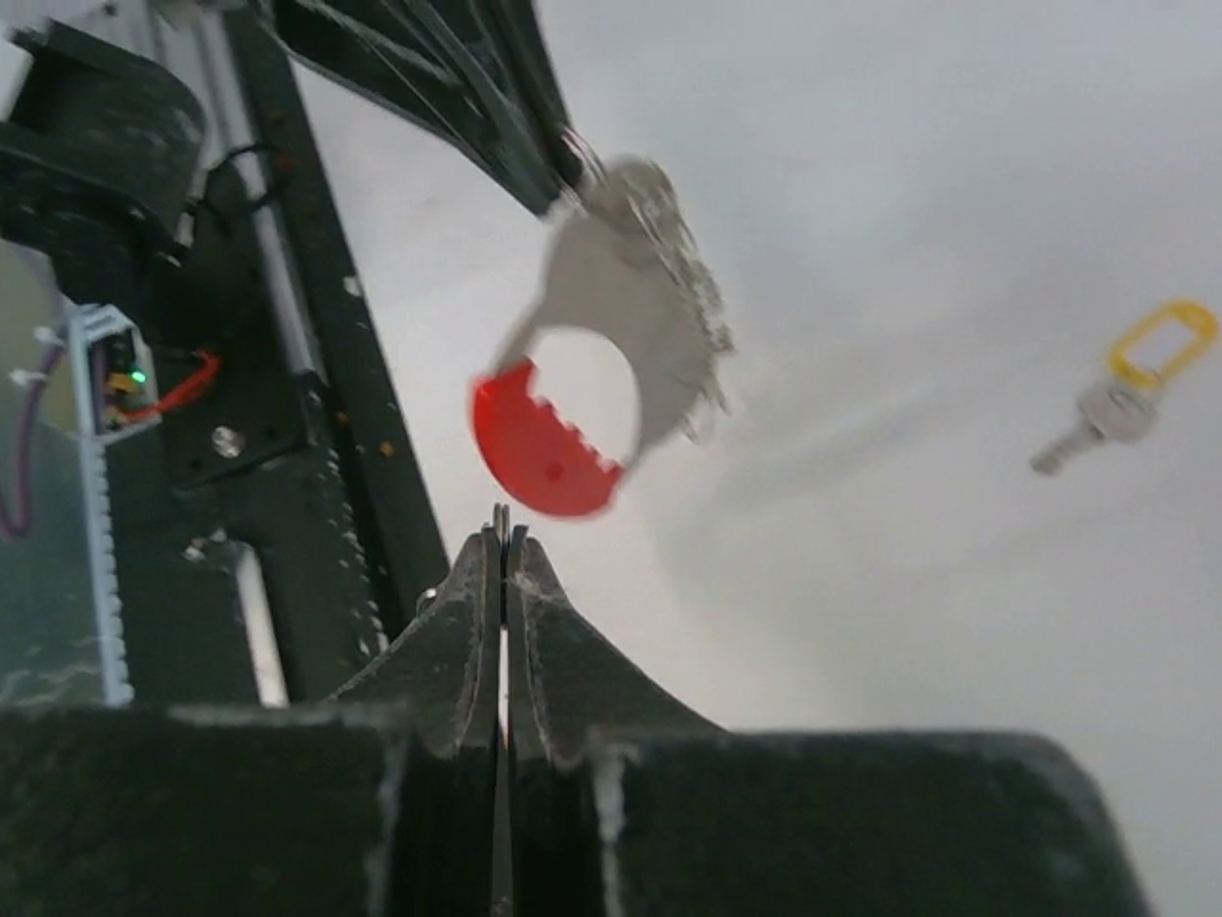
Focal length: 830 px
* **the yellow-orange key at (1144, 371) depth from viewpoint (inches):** 13.1
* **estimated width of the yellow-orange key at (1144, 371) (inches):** 1.0
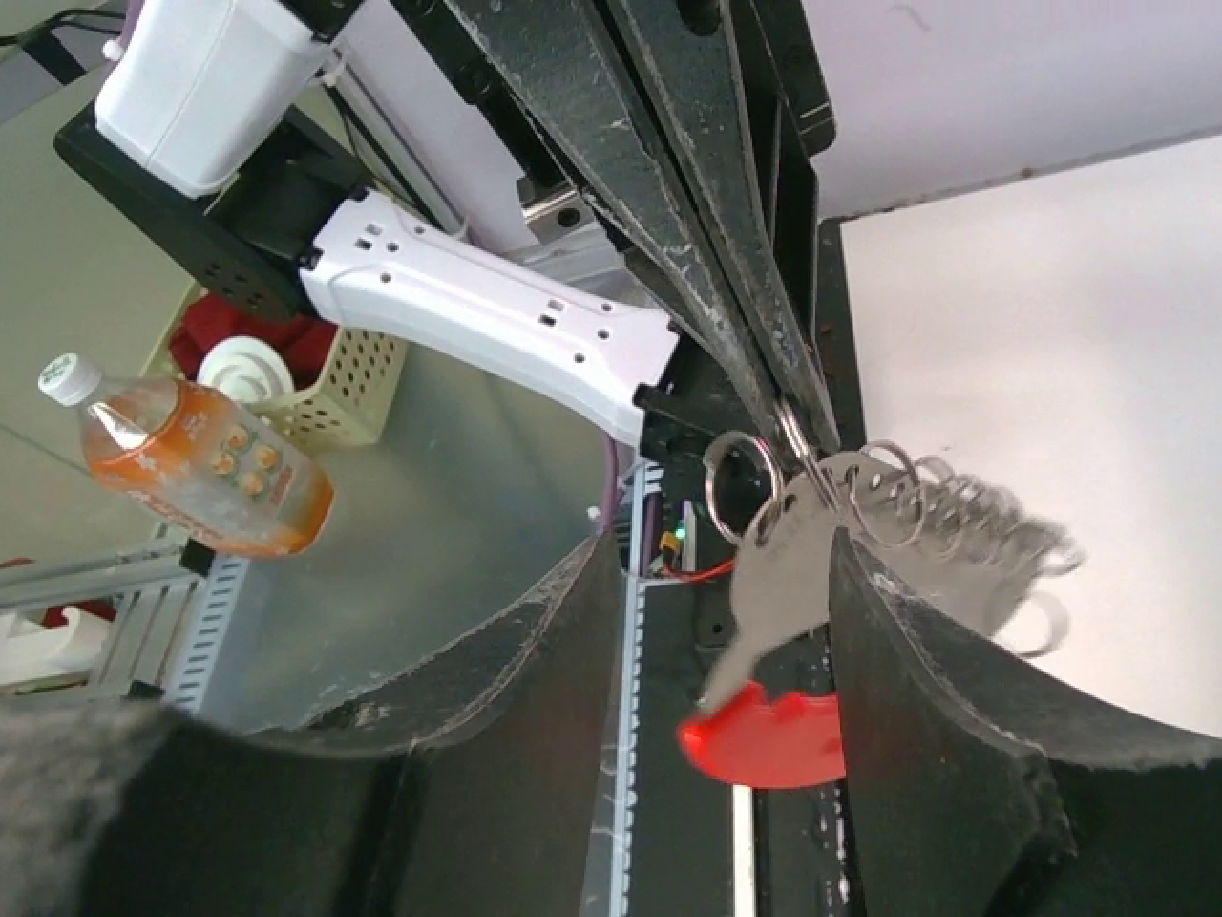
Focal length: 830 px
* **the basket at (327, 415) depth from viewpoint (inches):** 25.4
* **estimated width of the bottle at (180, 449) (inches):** 3.5
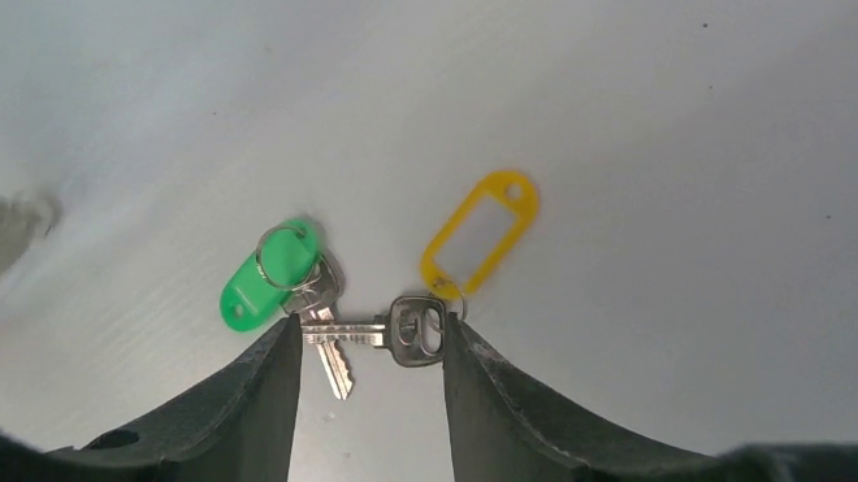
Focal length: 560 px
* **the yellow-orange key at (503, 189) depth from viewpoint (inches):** 7.5
